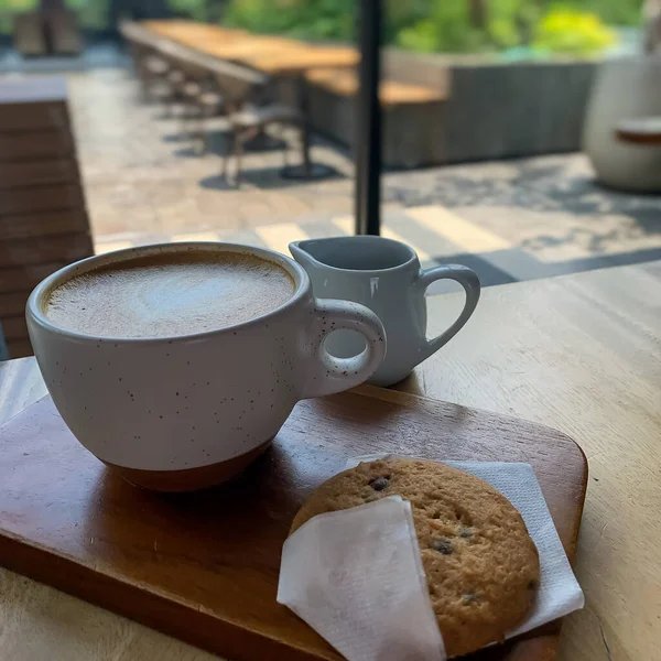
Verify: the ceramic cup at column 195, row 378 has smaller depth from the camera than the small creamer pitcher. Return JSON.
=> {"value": true}
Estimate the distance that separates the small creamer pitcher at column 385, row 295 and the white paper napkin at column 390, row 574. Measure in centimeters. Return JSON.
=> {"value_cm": 15.1}
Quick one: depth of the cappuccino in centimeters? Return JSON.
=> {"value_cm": 40.8}
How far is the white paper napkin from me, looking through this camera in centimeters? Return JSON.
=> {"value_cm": 34.8}
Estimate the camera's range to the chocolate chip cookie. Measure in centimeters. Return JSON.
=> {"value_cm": 36.2}
